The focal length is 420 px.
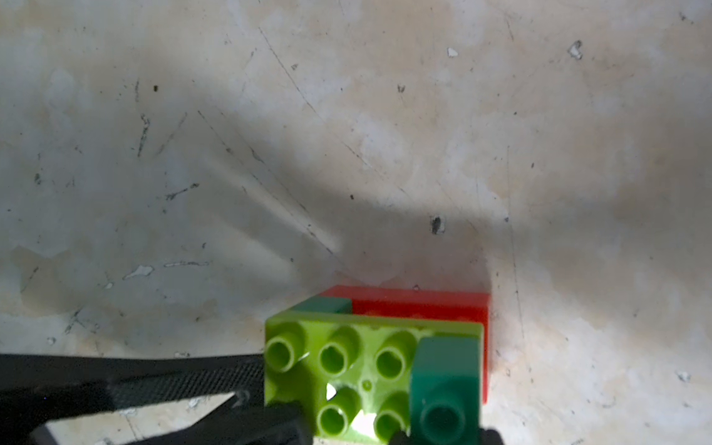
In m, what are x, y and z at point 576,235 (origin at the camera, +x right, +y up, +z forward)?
(0.082, -0.005, 0.144)

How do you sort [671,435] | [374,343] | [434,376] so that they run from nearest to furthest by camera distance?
[434,376], [374,343], [671,435]

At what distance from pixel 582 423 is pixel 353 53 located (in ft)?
0.518

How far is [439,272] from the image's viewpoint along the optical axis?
16.0 centimetres

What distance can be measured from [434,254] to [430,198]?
2.0 cm

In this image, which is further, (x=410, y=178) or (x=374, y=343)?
(x=410, y=178)

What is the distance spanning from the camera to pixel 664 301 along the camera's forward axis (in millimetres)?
135

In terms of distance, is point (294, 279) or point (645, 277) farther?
point (294, 279)

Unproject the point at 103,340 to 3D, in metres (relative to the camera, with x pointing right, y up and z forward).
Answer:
(-0.106, -0.048, 0.208)

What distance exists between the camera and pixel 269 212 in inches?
7.12

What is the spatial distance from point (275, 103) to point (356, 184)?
0.149 ft

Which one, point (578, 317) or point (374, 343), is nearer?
point (374, 343)

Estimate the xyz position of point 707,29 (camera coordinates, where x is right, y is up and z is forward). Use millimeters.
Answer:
(123, 63, 127)

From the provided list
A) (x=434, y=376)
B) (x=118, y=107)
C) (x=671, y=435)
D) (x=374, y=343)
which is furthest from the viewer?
(x=118, y=107)

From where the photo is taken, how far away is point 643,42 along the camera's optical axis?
0.133 m

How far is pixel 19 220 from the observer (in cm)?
21.8

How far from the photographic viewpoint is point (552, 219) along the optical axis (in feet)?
0.479

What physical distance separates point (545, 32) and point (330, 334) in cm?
12.3

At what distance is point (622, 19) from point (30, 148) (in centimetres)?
25.1

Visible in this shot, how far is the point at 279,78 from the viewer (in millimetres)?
177

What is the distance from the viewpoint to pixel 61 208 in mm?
211

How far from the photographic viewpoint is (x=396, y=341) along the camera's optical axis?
4.27 inches

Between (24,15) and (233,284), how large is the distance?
14.5 centimetres
